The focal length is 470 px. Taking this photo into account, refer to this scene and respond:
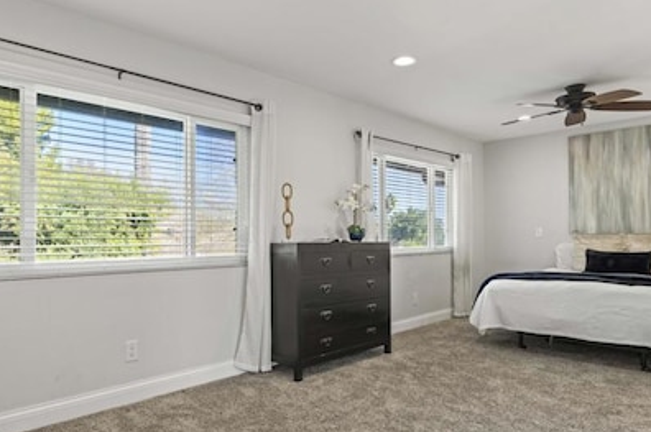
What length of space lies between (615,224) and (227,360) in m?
4.81

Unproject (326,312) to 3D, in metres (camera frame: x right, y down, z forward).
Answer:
(0.00, 0.79, 3.71)

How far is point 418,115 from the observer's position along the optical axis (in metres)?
5.44

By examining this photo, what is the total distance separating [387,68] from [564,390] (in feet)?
9.06

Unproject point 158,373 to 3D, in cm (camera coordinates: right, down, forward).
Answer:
(-115, 110, 311)

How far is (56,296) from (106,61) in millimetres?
1501

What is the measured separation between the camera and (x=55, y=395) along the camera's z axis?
8.59 ft

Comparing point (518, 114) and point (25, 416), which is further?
point (518, 114)

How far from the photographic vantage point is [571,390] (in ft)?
10.4

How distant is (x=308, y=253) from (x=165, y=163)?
124 cm

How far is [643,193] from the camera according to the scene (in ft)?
17.9

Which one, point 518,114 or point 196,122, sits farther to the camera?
point 518,114

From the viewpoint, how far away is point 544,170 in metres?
6.26

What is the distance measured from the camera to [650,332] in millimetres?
3611

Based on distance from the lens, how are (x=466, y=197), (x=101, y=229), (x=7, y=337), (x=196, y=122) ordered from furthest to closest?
(x=466, y=197)
(x=196, y=122)
(x=101, y=229)
(x=7, y=337)

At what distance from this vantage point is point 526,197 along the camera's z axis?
252 inches

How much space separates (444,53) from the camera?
11.8ft

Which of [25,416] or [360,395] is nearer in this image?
[25,416]

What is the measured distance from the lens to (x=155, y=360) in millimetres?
3097

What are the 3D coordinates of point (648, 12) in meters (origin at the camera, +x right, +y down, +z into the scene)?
(1.94, -1.21, 2.95)

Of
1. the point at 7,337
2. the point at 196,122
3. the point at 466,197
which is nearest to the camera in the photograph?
the point at 7,337

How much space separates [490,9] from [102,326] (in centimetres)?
307

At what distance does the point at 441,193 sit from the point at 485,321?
2178mm
